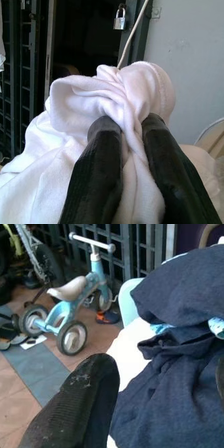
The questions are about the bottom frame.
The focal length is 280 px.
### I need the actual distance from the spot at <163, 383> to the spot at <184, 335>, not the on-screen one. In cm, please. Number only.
5.0

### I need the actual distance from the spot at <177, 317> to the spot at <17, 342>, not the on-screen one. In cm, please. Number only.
126.1

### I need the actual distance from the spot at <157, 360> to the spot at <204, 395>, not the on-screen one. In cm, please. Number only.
7.1

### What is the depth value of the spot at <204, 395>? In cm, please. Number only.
21.9

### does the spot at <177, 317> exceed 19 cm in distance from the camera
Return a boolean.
true

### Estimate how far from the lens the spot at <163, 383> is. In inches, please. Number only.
10.1

